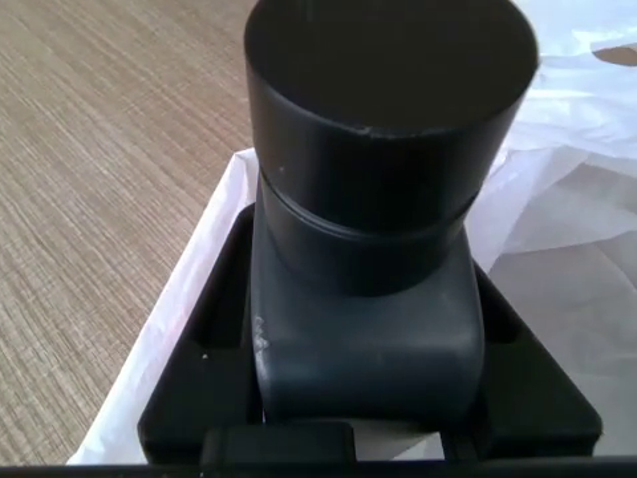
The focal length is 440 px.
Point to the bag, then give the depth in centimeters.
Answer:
(597, 266), 20.1 centimeters

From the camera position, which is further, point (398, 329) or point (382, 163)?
point (398, 329)

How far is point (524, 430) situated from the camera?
6.8 cm

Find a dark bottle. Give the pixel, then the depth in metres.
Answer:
[385,133], 0.045 metres

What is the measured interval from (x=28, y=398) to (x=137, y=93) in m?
0.165

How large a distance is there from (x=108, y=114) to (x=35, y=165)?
4.6 cm

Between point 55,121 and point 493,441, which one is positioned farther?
point 55,121

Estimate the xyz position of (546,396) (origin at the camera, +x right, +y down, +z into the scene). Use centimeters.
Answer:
(3.7, 2.6, 7.3)

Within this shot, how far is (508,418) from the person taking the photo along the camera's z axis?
0.069m

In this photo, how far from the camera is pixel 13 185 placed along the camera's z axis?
203mm

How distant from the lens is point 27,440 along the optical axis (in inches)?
6.04

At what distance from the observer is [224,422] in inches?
2.66

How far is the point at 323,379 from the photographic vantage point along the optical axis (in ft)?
0.224

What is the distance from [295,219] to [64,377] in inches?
6.03

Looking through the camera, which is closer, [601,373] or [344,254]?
[344,254]

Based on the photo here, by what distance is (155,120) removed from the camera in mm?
232

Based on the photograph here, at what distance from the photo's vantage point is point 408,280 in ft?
0.230

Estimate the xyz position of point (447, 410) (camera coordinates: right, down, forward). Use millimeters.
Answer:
(21, 28, 72)

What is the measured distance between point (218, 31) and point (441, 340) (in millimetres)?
266
